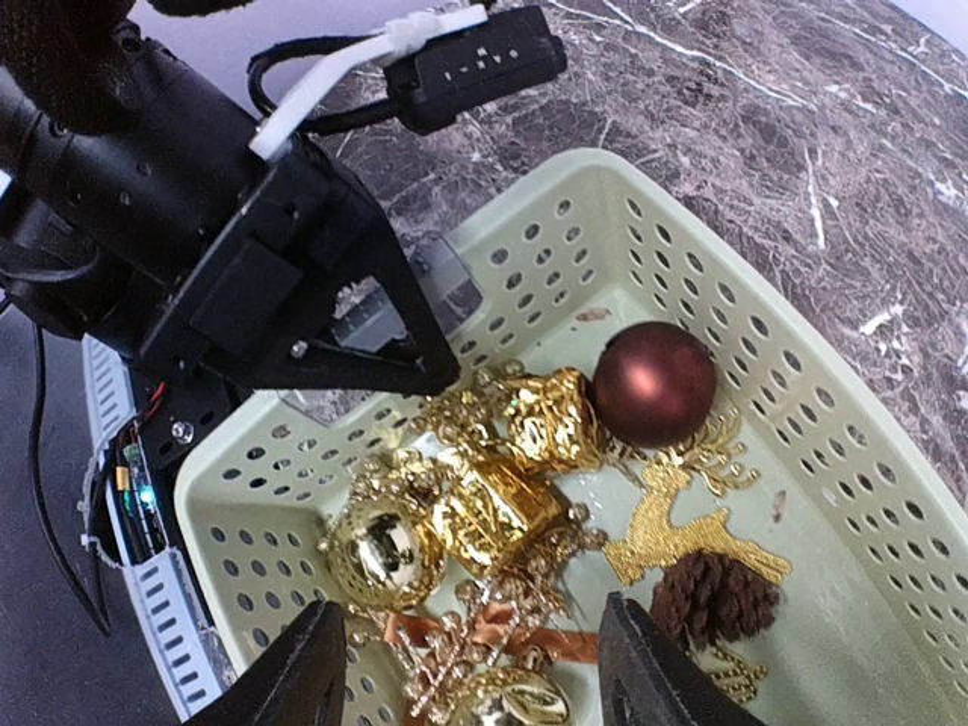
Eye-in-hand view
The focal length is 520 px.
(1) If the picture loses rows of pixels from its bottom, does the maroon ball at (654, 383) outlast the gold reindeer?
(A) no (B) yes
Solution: (B) yes
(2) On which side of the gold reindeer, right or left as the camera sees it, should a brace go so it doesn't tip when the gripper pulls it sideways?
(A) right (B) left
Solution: (B) left
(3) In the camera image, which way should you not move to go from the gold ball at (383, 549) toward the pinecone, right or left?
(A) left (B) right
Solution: (A) left
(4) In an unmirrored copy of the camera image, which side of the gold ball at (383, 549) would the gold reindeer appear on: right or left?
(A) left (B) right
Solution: (B) right
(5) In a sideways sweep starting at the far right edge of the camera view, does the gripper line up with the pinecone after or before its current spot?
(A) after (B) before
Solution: (B) before
